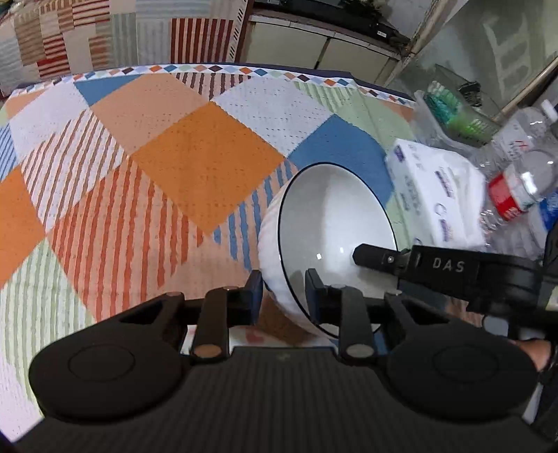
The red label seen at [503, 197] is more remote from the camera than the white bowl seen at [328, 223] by 60 mm.
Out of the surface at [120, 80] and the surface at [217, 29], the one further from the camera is the surface at [217, 29].
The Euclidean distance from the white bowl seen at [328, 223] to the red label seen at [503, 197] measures 262 mm.
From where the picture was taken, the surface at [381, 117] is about 370 mm away.
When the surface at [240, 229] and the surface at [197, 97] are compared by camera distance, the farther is the surface at [197, 97].
